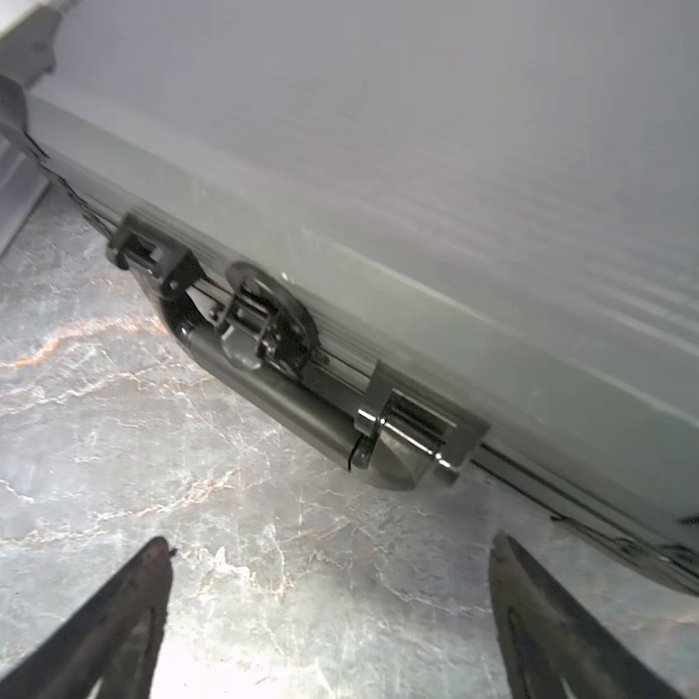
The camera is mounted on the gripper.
How far forward, along the gripper's axis, is the latch at (x=419, y=433) from the tips of the jaws? -> Approx. 30 mm.
For the hand to aim right at the latch at (x=419, y=433), up or down according to its camera? -> Up.
Which way is the latch at (x=419, y=433) from the fingertips, left or right, and how far? -> 27 mm to the right.
